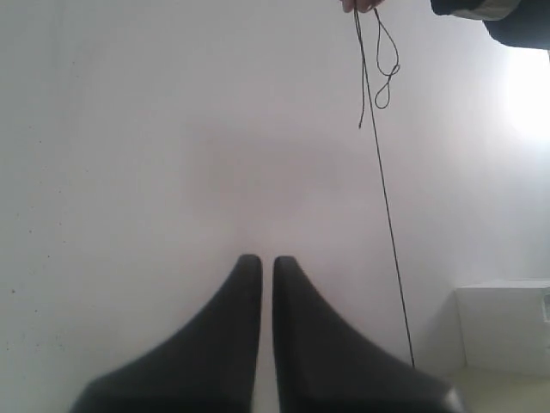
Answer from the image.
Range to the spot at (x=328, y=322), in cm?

8.2 cm.

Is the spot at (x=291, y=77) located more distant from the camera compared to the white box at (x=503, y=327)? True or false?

False.

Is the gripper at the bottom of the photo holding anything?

No, nothing can be seen held between its two dark fingers.

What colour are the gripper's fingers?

Black or very dark grey

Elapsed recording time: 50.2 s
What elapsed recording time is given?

The elapsed recording time given is 50.2 s.

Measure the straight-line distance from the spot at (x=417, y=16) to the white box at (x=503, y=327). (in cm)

96.5 cm.

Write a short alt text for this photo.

A hand at the top dangles a thin string in front of a plain pale wall, with two dark gripper fingers below.

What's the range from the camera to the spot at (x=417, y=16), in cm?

136.2 cm.

